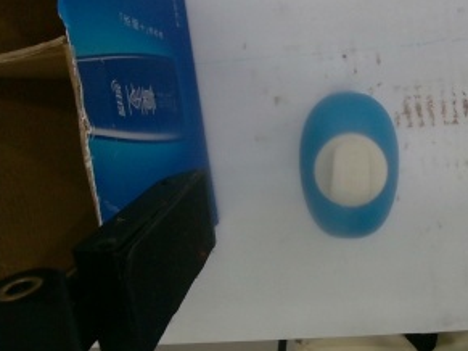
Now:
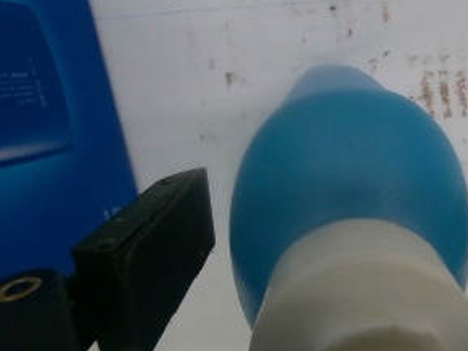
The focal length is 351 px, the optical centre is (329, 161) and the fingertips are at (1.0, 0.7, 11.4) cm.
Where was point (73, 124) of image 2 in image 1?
[185, 126]
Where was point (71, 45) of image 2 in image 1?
[185, 80]
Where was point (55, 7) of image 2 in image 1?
[180, 57]
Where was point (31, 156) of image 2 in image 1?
[163, 141]
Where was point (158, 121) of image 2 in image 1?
[229, 127]
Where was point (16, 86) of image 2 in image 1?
[166, 101]
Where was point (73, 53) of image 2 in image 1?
[186, 84]
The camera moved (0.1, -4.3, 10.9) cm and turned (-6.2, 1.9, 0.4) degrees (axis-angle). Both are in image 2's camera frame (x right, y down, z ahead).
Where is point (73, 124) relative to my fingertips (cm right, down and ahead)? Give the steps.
Match in image 1: (185, 126)
Lens distortion: small
Corrected for the turn = (185, 126) rotated by (6.2, -1.9, -0.4) degrees = (168, 87)
Shift in x = 168 - 73 = 95 px
Pixels from centre = 168 - 329 = -161 px
Depth = (focal length * move right - pixels from centre * move ahead) / shift = (351 * 0.1 - (-161) * 10.9) / 95 = (35.1 - (-1754.9)) / 95 = 1790 / 95 = 18.8 cm
Right of the camera ≈ -13.9 cm
Down from the camera ≈ -2.0 cm
Offset = (right, down, depth) - fingertips = (-13.9, -2.0, 18.8) - (1.0, 0.7, 11.4) = (-14.9, -2.7, 7.4) cm
Between the fingers? no
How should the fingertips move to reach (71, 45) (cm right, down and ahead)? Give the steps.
Match in image 1: (185, 80)
Lens distortion: small
Corrected for the turn = (185, 80) rotated by (6.2, -1.9, -0.4) degrees = (166, 38)
Shift in x = 166 - 71 = 95 px
Pixels from centre = 166 - 329 = -163 px
Depth = (focal length * move right - pixels from centre * move ahead) / shift = (351 * 0.1 - (-163) * 10.9) / 95 = (35.1 - (-1776.7)) / 95 = 1811.8 / 95 = 19.1 cm
Right of the camera ≈ -14.2 cm
Down from the camera ≈ -6.4 cm
Offset = (right, down, depth) - fingertips = (-14.2, -6.4, 19.1) - (1.0, 0.7, 11.4) = (-15.2, -7.1, 7.7) cm
Between the fingers? no
